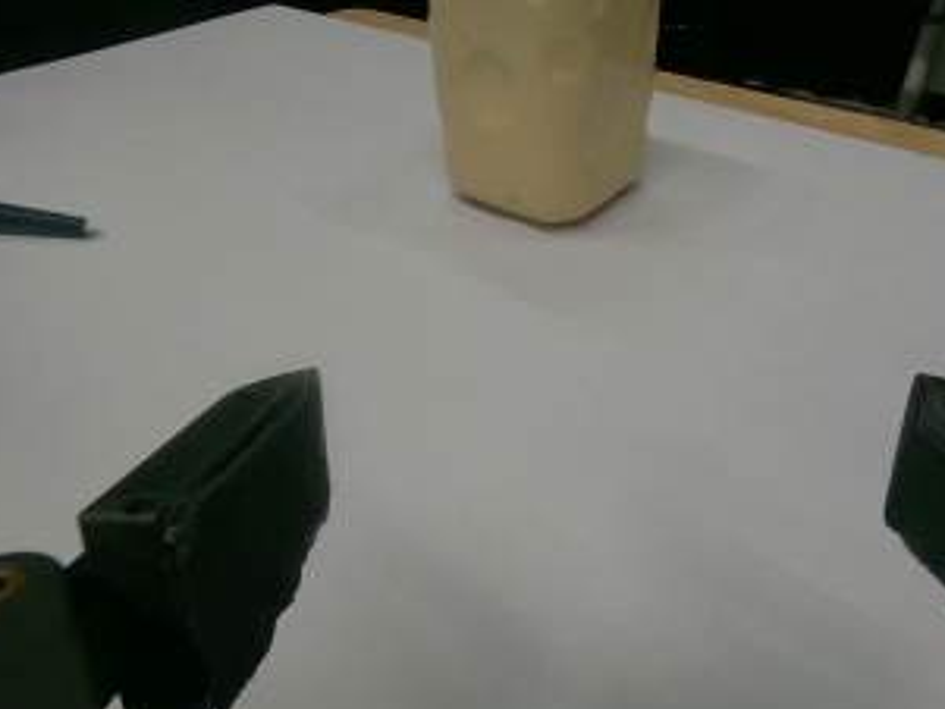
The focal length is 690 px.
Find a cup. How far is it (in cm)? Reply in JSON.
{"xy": [547, 101], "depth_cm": 27.8}
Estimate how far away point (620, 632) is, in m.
0.175
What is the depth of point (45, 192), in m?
0.366
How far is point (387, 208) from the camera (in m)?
0.345
